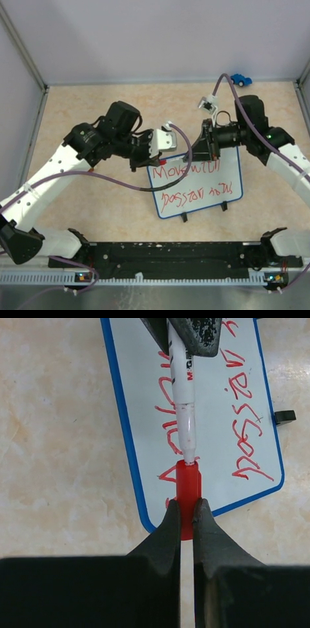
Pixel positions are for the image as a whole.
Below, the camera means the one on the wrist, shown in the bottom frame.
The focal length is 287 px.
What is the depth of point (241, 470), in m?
0.303
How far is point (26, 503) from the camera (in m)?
0.425
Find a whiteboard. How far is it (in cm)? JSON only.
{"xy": [136, 409], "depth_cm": 22.5}
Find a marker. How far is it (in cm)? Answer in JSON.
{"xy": [185, 409], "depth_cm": 12.4}
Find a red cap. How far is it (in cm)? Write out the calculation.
Pixel: (189, 486)
Opposite edges: (175, 500), (197, 500)
Span in pixels = 197 - 175 = 22 px
Real span ≈ 1.1 cm
Distance from the camera = focal length · real span / span in pixels = 287 · 1.1 / 22 = 14.4 cm
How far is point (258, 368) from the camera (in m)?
0.345
